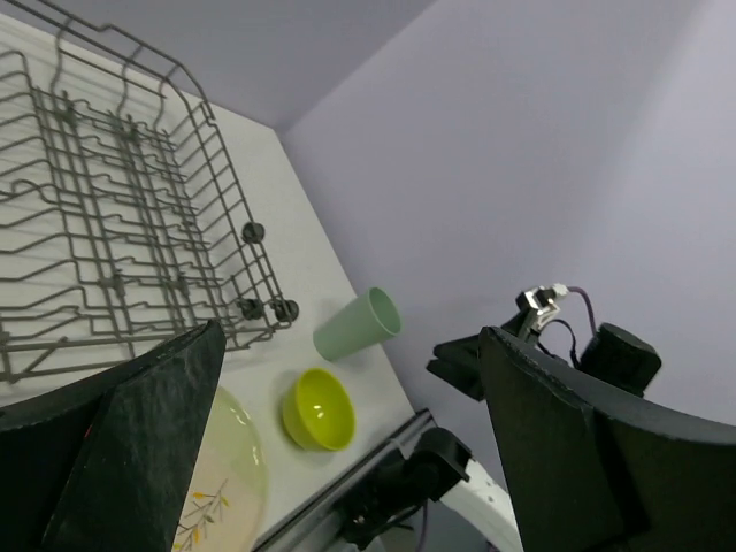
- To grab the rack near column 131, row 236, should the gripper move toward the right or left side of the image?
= left
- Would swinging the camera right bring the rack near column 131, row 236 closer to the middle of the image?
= no
